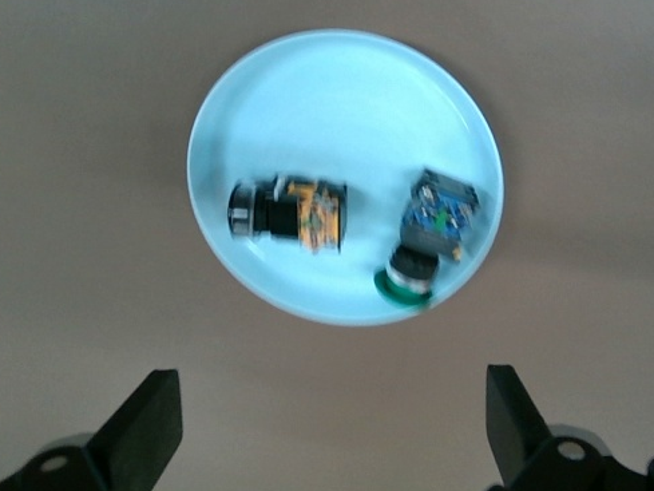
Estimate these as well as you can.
- Does the light blue plate near (324, 95) come in narrower than 10 inches? Write 1 for yes and 0 for no.
- 1
- The small blue-and-green component stays where it is. Does the orange switch need to be moved left or right to reach it?
- Right.
- With respect to the light blue plate near (324, 95), is the small blue-and-green component on the right or the left as seen in the photo?
- Right.
- Does the small blue-and-green component need to move down or up in the image so that it reaches the light blue plate near (324, 95)?
- Up.
- Which vertical direction in the frame gets the light blue plate near (324, 95) over to the orange switch?
- Down.
